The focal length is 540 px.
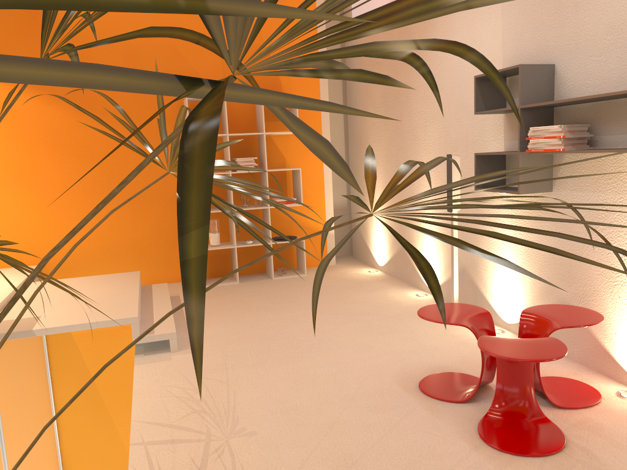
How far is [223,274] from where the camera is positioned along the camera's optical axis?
20.6 feet

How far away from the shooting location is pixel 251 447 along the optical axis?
2594 millimetres

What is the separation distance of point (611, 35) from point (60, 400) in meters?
6.05

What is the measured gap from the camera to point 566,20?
3226 mm

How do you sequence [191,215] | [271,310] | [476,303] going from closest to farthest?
[191,215], [476,303], [271,310]

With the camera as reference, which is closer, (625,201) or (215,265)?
(625,201)

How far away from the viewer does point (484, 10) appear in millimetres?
3972

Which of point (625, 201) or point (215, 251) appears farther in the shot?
point (215, 251)

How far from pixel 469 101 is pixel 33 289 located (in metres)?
4.04

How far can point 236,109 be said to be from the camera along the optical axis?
240 inches

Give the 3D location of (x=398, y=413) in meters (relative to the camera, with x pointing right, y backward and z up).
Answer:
(0.45, -2.86, -0.94)

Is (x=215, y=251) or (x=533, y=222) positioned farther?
(x=215, y=251)

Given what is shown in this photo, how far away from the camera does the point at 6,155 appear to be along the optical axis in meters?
5.48

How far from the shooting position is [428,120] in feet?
16.1

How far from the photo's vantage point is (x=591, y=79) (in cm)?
309

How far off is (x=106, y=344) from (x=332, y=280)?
2.61 m

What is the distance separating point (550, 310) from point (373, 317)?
1720 millimetres

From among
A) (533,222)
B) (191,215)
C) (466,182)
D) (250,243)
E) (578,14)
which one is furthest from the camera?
(250,243)

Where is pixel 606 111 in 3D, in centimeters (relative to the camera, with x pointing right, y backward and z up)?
(162, -301, 68)

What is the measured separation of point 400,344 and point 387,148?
257cm

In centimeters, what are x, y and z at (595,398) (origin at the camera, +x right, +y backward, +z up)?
(150, -289, -87)

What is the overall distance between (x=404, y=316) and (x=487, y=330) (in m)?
1.54

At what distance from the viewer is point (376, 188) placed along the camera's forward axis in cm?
613
